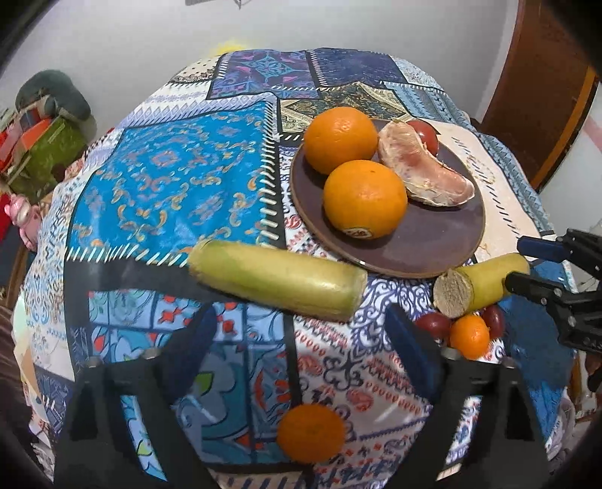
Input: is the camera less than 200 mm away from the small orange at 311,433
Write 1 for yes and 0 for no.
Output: 1
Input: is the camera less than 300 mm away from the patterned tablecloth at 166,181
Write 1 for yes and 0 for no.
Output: 1
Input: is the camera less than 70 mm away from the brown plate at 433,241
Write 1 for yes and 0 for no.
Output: 0
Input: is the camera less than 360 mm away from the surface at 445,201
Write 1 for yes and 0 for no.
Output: 1
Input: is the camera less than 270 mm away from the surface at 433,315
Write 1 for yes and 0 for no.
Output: 1
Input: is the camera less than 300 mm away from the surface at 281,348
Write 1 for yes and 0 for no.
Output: 1
